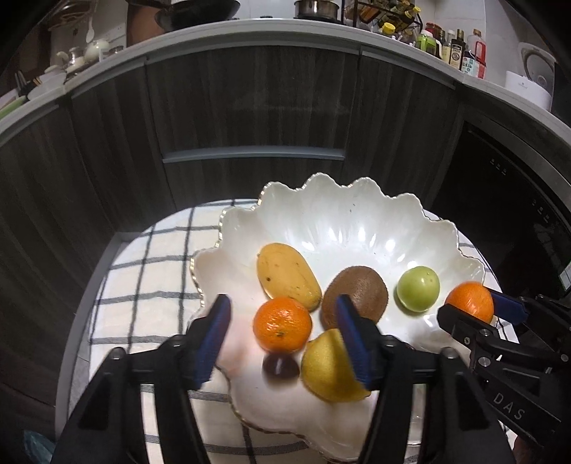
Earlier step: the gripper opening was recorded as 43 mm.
In this picture, how far from the camera is the point at pixel (332, 368)?
=> 12 cm
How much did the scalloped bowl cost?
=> The photo can't tell me what the bowl cost.
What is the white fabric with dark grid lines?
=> A checked tablecloth
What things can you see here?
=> Bowl, fruit, potato-like item, checked cloth, bottles, pans, robot grippers
Say the depth of the spot at (291, 384).
=> 15 cm
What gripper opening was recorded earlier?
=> 43 mm
